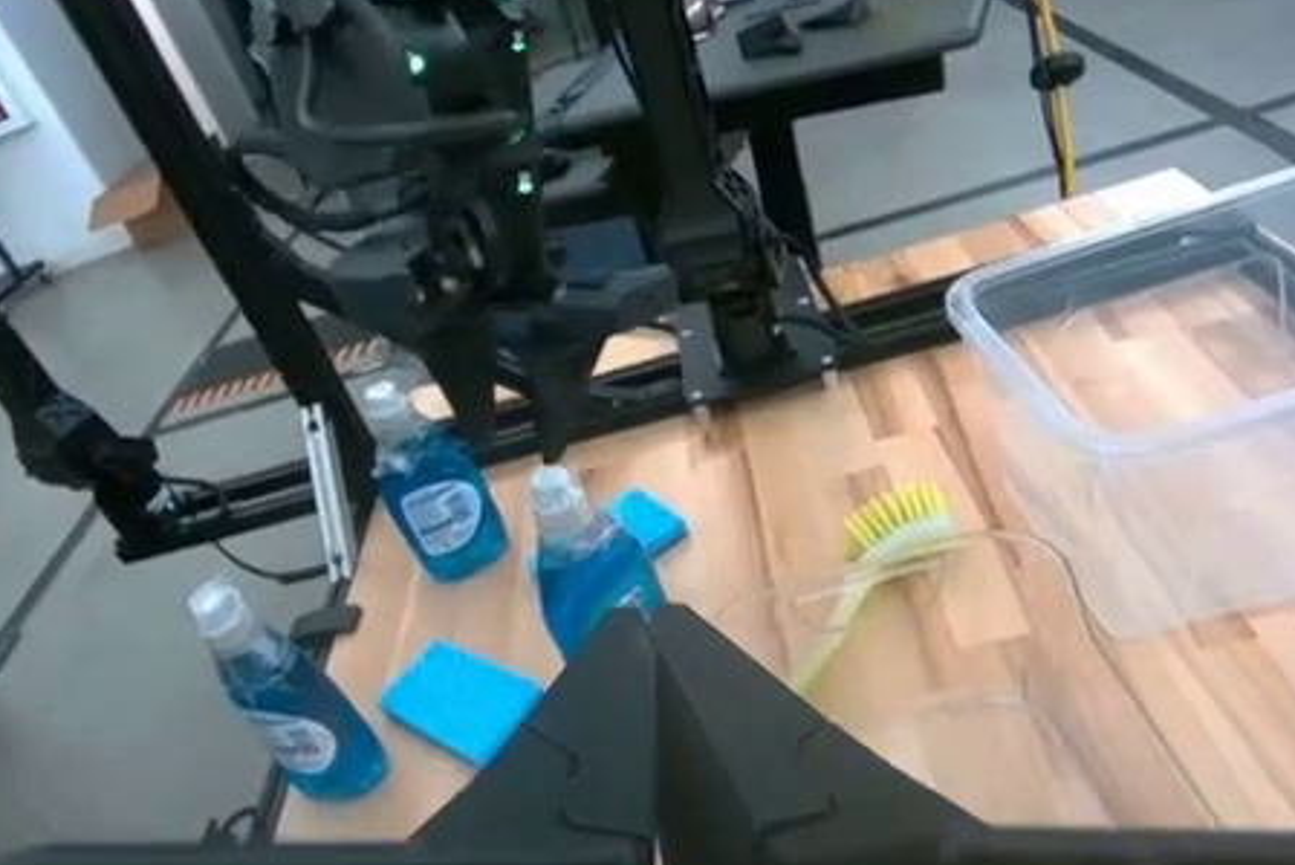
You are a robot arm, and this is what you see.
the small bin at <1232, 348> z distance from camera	63.1 centimetres.
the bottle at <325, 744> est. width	4.7 centimetres.
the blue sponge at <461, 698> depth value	60.5 centimetres.
